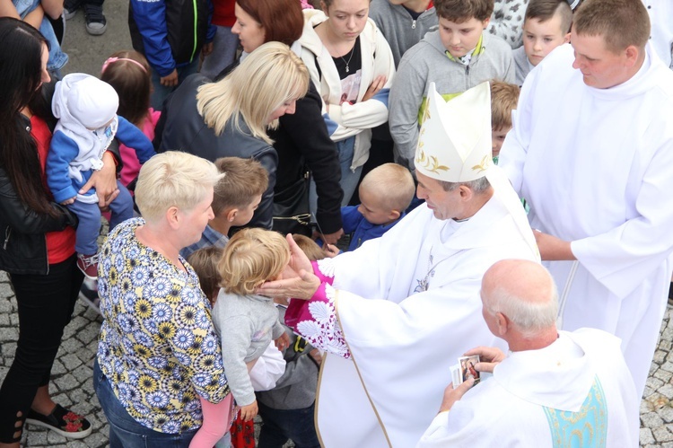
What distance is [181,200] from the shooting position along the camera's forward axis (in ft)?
19.2

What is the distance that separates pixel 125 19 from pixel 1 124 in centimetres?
847

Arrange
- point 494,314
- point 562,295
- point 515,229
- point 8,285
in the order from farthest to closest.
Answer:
1. point 8,285
2. point 562,295
3. point 515,229
4. point 494,314

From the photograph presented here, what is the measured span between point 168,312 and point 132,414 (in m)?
0.75

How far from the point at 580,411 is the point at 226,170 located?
242cm

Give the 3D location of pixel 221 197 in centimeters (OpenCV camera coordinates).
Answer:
(-51, -12, 717)

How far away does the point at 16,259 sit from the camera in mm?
7086

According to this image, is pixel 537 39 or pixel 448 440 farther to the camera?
pixel 537 39

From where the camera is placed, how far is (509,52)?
1030 centimetres

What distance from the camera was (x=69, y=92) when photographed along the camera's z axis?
7.23 m

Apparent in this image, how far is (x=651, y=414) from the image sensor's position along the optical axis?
31.1ft

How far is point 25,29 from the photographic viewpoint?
22.2 ft

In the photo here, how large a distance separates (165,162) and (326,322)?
981 millimetres

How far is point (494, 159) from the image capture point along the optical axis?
9.77 meters

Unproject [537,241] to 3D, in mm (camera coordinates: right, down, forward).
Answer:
(978, 83, 7820)

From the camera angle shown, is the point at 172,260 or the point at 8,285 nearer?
the point at 172,260

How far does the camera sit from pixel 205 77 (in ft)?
27.8

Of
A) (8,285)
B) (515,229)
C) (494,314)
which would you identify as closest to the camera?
(494,314)

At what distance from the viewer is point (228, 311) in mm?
6102

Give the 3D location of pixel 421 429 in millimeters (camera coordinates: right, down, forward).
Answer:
(350, 849, 6656)

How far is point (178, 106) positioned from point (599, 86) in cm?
212

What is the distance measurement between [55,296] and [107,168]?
753 millimetres
